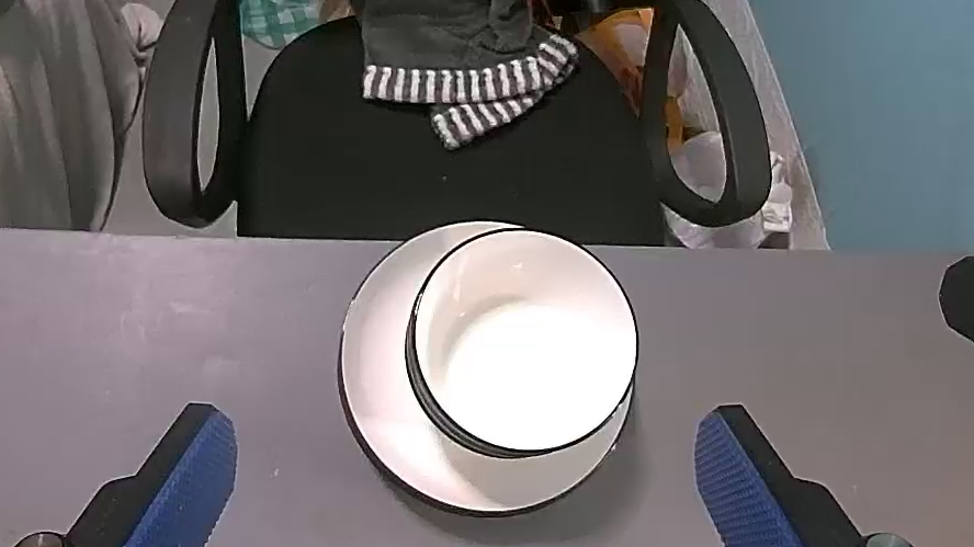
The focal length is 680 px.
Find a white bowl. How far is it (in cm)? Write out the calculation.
Position in the image: (522, 356)
Endpoints: (407, 343), (636, 343)
Apparent span = 636 − 407 = 229 px
Physical span ≈ 10.7 cm
Depth = focal length × physical span ÷ apparent span = 680 × 10.7 ÷ 229 = 31.8 cm
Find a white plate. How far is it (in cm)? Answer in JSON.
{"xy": [391, 433], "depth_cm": 34.5}
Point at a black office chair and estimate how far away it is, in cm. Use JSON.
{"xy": [472, 157], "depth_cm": 70.9}
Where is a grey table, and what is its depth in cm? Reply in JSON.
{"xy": [138, 323], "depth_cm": 37.7}
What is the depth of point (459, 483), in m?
0.34
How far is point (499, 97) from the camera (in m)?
0.72
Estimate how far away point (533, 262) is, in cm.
32.0
